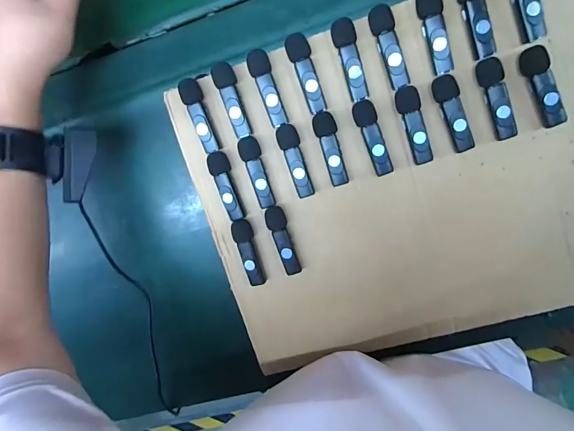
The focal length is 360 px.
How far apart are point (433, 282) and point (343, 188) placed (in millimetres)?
119

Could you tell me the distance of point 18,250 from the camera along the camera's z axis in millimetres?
288

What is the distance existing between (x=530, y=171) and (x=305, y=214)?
0.198 m

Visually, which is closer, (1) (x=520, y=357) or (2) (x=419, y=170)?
(2) (x=419, y=170)

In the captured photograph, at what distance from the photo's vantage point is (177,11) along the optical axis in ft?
1.217

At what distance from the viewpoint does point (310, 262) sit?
0.347 m

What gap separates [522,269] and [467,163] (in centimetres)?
11.1

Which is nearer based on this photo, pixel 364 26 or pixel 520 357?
pixel 364 26

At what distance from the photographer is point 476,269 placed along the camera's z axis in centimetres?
32.5

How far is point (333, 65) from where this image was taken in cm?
31.0

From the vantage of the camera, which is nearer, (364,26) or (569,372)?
(364,26)

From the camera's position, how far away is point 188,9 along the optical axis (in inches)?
14.54

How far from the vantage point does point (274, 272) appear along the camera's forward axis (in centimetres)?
35.3

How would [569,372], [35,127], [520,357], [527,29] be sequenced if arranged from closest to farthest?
[527,29], [35,127], [520,357], [569,372]

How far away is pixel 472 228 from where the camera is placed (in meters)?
0.322

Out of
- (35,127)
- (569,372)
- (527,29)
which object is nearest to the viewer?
(527,29)

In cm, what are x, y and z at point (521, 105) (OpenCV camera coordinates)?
(19.5, -9.2, 29.8)

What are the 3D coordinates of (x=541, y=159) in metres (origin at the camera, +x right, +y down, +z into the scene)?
(0.215, -0.047, 0.302)

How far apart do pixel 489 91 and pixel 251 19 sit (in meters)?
0.232

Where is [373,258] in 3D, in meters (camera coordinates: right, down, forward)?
(0.081, 0.040, 0.335)

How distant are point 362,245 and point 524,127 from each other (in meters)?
0.169

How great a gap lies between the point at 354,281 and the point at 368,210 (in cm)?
6.9

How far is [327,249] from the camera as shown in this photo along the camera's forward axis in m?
0.343
